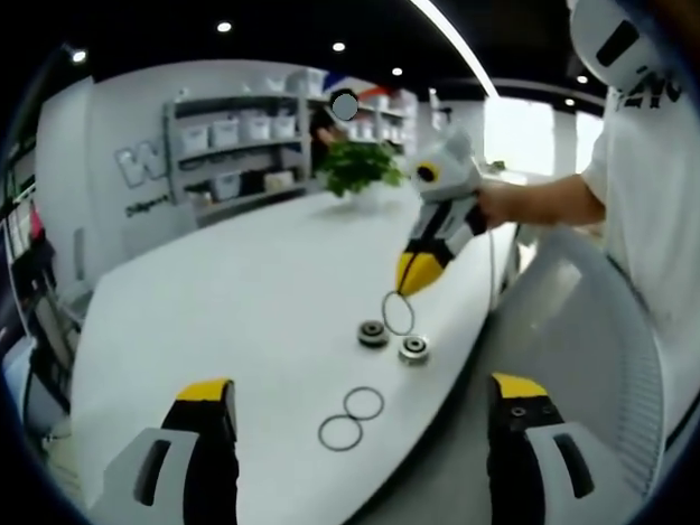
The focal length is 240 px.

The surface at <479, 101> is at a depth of 3.724 m.
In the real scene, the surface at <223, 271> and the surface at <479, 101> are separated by 5.684 m, point to point.
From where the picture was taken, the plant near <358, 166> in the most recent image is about 0.867 m away.
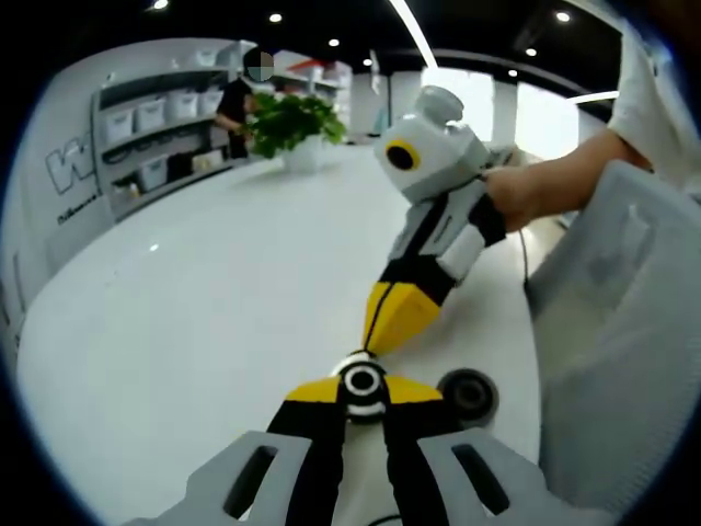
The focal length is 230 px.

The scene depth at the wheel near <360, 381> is 0.117 m.
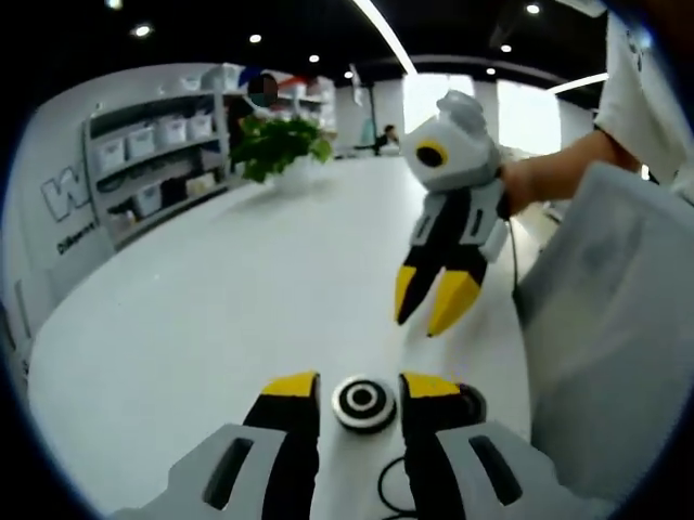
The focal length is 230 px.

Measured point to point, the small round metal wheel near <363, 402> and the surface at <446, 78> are 5.591 m apart.
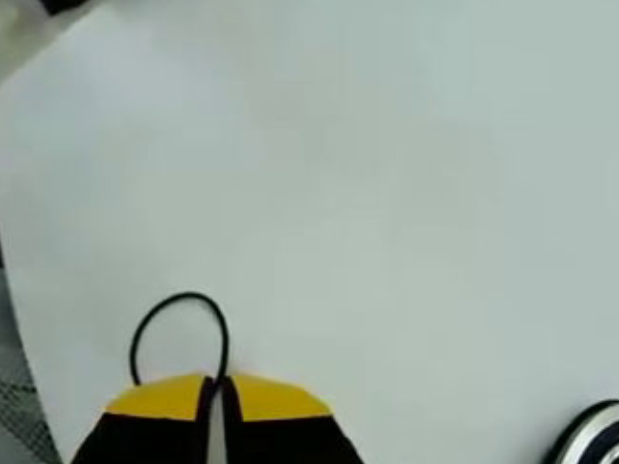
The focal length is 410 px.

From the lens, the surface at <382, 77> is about 0.187 m away.
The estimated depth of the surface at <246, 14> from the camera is 0.255 m.
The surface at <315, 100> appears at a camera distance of 0.189 m.
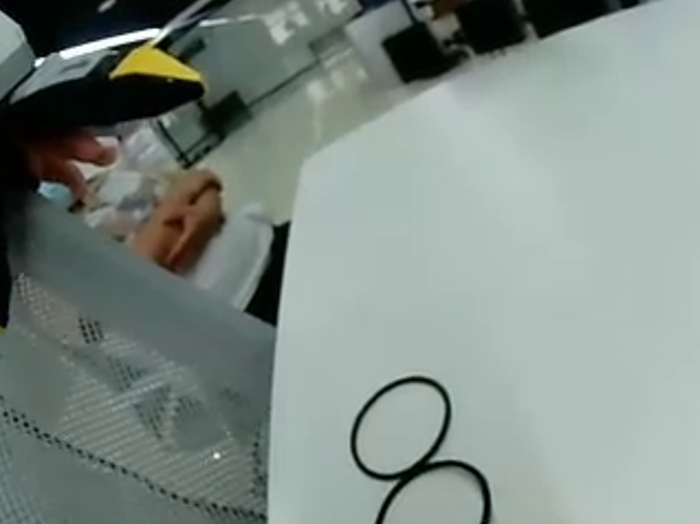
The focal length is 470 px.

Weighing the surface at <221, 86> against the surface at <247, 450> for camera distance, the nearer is the surface at <247, 450>.
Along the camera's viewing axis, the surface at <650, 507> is 0.092 m out.
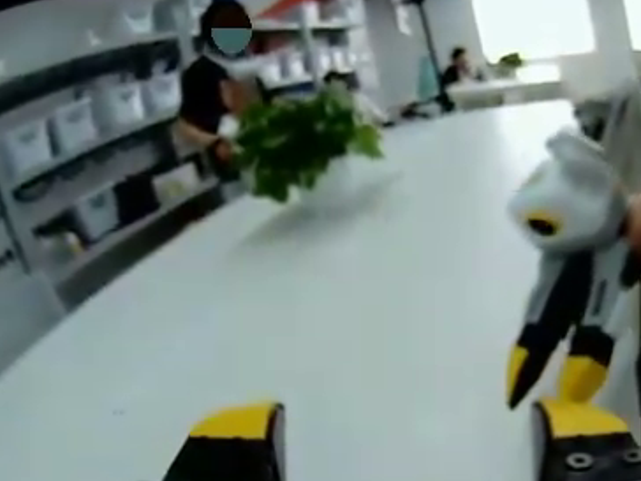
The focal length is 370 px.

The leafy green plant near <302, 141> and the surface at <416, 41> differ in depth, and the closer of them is the leafy green plant near <302, 141>.
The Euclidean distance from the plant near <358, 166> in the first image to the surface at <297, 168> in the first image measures 2.402 m.
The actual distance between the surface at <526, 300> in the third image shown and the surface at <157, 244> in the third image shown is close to 0.878 m.
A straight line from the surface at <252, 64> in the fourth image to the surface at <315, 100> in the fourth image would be 0.056 m long.
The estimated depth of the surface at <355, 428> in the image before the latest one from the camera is 0.177 m.
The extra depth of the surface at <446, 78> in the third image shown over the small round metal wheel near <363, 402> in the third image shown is 3.277 m.
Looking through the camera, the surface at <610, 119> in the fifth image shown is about 0.250 m away.
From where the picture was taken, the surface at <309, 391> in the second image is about 0.089 m away.
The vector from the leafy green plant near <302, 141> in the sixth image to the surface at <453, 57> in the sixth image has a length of 3.927 m.
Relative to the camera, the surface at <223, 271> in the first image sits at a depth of 0.559 m.
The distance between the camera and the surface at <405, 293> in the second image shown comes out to 0.133 m.
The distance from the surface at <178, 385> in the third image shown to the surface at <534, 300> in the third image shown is 0.374 m.
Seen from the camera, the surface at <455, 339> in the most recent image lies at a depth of 0.381 m.
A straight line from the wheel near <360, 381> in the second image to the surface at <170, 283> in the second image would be 0.272 m long.
